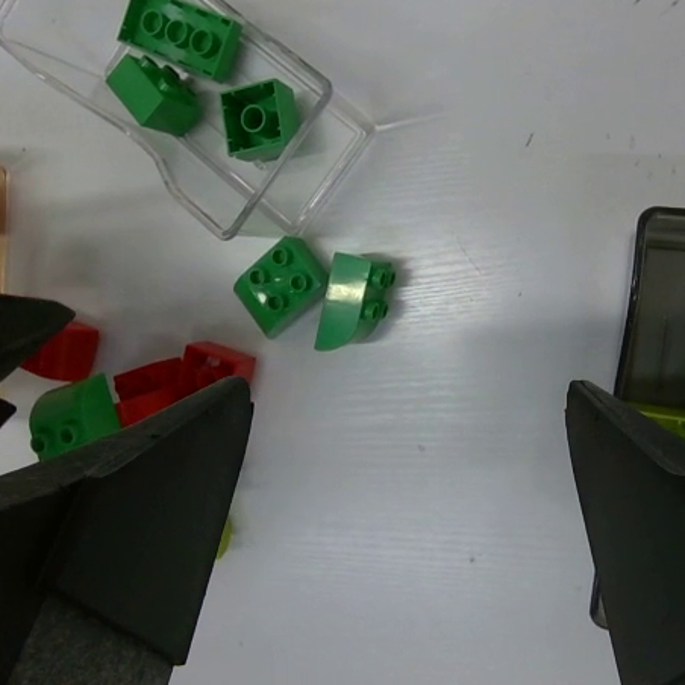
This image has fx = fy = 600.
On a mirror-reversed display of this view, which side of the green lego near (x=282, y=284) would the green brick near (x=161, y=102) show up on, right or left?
right

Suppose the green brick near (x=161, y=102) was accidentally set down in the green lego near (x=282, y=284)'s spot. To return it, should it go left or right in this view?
left

